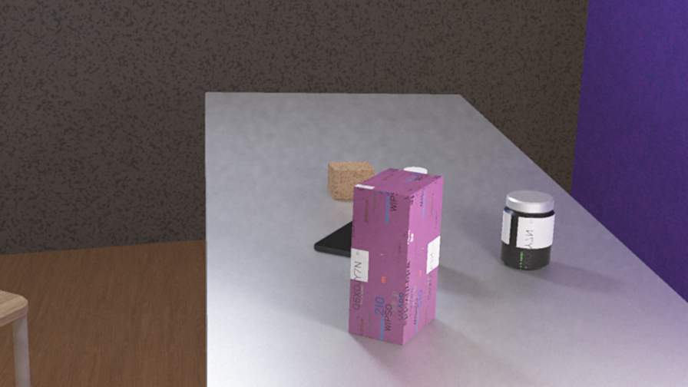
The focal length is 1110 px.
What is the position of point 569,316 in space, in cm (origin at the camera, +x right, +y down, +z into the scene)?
(26.8, 14.6, 132.0)

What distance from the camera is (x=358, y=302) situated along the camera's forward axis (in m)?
1.24

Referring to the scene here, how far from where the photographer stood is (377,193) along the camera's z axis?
119.3 cm

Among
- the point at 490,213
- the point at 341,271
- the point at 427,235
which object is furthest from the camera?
the point at 490,213

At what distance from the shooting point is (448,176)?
1.90m

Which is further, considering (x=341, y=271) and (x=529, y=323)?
(x=341, y=271)

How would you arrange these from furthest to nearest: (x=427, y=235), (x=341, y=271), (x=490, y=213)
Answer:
(x=490, y=213)
(x=341, y=271)
(x=427, y=235)

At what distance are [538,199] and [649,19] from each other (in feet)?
3.06

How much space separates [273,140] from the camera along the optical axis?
2.12 metres

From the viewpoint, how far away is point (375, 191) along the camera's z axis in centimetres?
119.3

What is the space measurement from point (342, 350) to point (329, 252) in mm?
312

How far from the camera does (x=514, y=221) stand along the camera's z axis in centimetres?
145.2

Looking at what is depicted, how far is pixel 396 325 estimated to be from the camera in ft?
4.01

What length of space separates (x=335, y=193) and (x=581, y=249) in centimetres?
40.1

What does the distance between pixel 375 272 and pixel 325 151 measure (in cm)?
84.6

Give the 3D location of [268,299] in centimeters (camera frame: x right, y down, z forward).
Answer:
(-9.1, 12.8, 134.0)

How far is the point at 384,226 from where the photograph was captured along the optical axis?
1199 millimetres

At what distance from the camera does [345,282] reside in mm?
1405

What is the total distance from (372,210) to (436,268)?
13.1 centimetres

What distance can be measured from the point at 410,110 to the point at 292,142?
0.41 meters

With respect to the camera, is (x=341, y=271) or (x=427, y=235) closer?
(x=427, y=235)

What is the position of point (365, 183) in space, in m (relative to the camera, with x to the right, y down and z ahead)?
(0.024, -0.011, 1.217)
